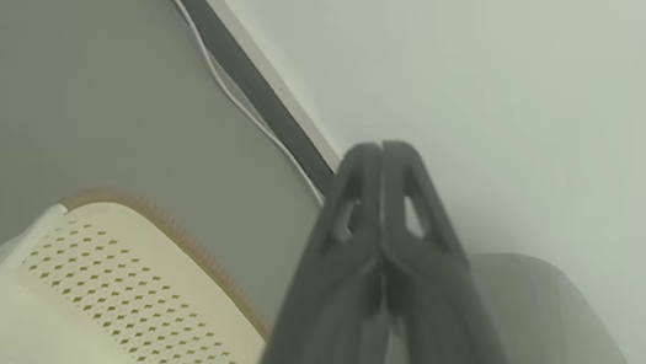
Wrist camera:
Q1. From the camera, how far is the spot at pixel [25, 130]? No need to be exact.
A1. around 0.59m

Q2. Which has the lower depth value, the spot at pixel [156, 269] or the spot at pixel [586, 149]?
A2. the spot at pixel [156, 269]

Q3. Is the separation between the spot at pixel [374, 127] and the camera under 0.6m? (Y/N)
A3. N

